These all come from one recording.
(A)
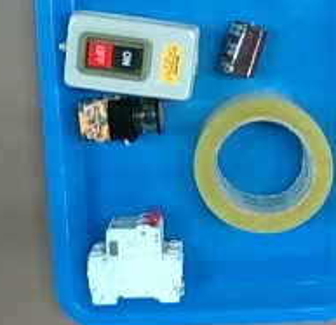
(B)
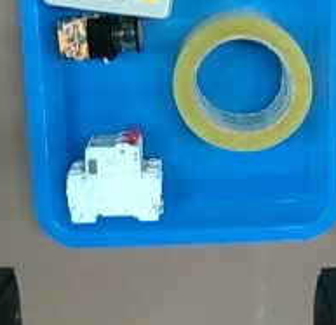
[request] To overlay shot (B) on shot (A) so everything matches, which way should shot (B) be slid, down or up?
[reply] down
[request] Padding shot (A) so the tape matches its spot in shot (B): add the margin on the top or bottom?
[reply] bottom
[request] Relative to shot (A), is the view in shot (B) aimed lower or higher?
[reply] lower
